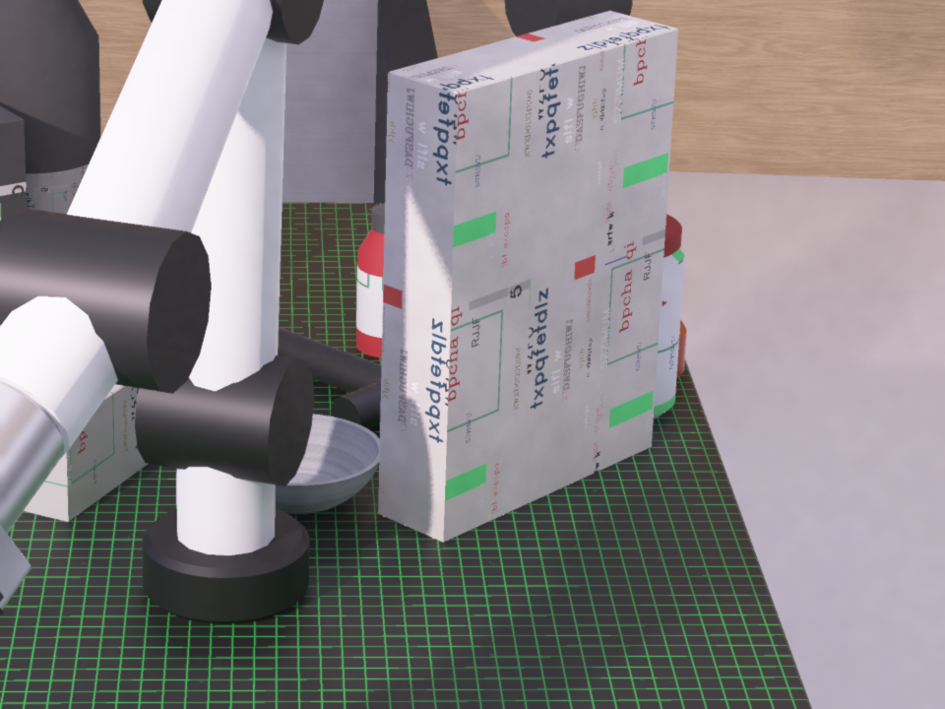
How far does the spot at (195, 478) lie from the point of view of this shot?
4.9ft

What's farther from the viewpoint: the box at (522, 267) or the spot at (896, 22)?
The spot at (896, 22)

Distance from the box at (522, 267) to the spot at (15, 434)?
1.7ft

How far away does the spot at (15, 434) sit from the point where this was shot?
3.7ft

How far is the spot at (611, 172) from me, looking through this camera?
5.4ft

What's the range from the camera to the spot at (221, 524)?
5.0ft

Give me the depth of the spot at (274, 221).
4.8ft

